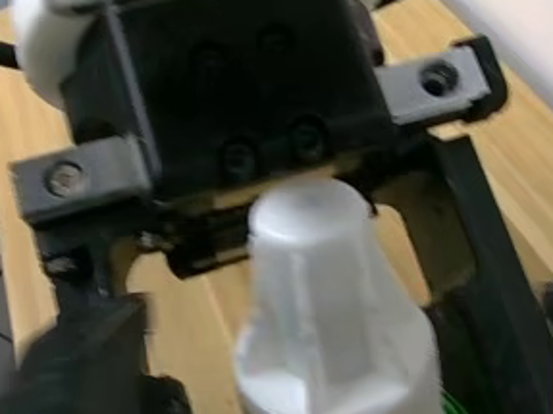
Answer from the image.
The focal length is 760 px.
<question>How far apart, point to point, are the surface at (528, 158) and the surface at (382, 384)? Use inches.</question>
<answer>12.7 inches</answer>
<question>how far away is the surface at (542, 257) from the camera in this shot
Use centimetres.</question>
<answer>35.4 centimetres</answer>
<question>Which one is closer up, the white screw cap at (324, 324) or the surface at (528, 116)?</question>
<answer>The white screw cap at (324, 324)</answer>
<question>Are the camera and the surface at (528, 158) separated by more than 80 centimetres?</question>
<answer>No</answer>
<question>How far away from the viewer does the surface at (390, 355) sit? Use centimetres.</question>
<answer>9.7 centimetres</answer>
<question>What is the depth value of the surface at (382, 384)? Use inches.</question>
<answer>3.8 inches</answer>
